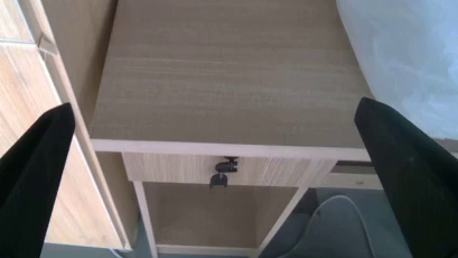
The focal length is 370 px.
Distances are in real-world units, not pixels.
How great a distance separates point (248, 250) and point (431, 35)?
2.430ft

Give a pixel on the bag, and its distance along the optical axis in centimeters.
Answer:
(437,22), 38.0 centimeters

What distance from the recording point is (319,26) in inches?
22.62

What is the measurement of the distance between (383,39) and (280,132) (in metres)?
0.155

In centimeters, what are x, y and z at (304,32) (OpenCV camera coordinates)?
(10.6, -14.1, 56.4)

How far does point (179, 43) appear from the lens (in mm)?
520

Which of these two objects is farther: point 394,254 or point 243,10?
point 394,254

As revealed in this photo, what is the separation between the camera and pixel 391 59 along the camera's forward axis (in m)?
0.443

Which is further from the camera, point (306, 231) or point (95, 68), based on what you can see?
point (306, 231)

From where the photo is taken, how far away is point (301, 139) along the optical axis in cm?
45.4

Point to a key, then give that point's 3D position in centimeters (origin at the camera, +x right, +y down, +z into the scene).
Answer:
[219,178], at (-1.4, 6.5, 48.8)

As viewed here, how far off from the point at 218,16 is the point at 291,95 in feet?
0.563

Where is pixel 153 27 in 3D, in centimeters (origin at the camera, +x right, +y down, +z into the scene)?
(-11.0, -14.6, 53.2)

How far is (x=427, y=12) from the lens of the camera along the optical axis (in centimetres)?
38.3

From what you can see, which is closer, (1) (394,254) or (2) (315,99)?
(2) (315,99)

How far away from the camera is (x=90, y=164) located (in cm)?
55.9

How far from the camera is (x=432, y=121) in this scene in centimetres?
44.3

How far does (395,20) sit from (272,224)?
0.502m

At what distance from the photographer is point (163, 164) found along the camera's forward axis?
0.500 m
